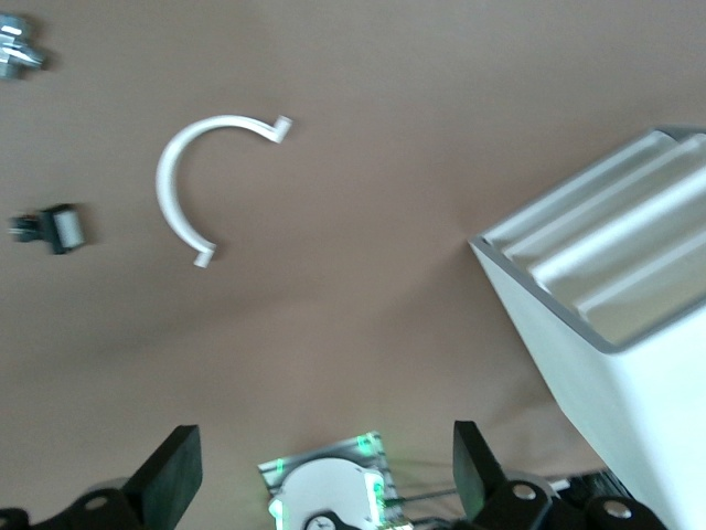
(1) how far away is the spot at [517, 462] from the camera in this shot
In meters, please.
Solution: 0.737m
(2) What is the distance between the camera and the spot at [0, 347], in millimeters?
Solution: 527mm
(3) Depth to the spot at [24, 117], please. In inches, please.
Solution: 17.3in
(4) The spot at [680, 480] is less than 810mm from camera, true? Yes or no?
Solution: Yes
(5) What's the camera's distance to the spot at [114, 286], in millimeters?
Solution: 519mm
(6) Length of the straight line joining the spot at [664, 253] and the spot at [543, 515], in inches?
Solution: 13.8in
